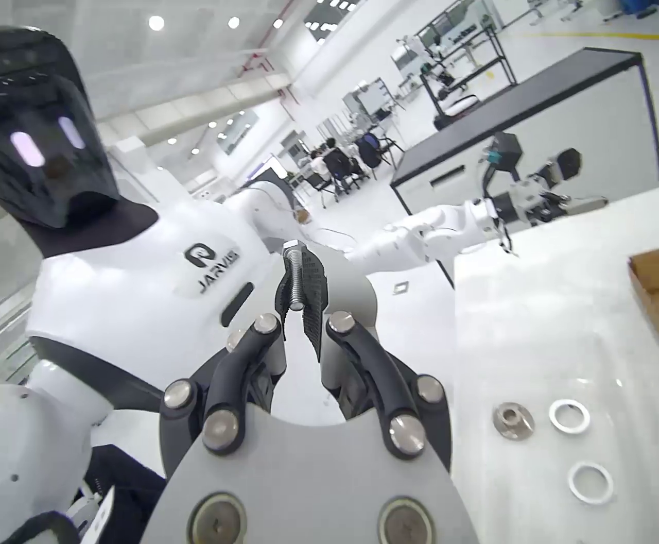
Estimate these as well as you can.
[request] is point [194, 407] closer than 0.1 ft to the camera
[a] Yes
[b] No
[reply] [b] No
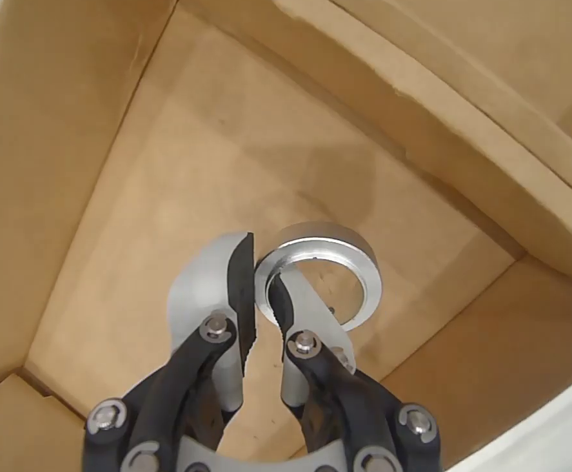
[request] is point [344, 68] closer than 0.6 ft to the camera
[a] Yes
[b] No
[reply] [a] Yes
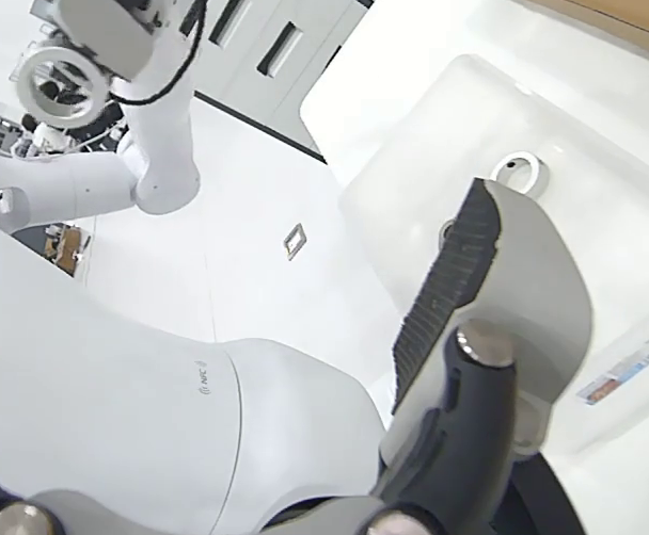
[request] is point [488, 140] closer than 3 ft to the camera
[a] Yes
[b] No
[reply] [a] Yes
